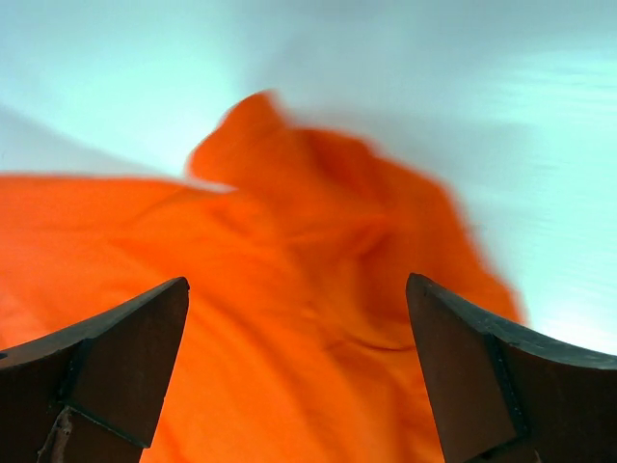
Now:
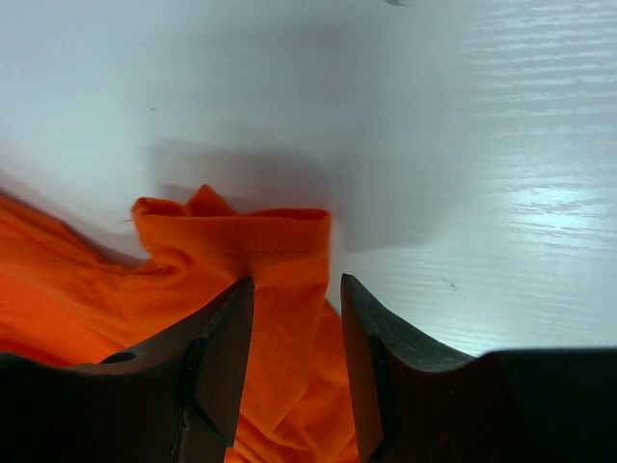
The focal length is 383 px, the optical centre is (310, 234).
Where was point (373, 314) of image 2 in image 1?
on the gripper
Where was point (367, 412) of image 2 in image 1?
on the gripper
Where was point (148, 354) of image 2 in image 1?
on the gripper
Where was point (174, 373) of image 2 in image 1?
on the gripper
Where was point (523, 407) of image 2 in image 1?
on the gripper
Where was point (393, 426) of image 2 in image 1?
on the gripper
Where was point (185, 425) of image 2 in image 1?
on the gripper
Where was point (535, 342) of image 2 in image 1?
out of view
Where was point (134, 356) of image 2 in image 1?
on the gripper
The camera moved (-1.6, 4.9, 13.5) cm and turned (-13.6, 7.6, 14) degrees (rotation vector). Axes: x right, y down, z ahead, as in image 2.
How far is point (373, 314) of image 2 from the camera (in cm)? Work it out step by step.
Match in image 1: it moves with the camera, so can't triangulate
Depth ~ 10.2 cm
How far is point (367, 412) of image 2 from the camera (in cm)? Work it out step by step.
Match in image 1: it moves with the camera, so can't triangulate
Depth ~ 7.9 cm
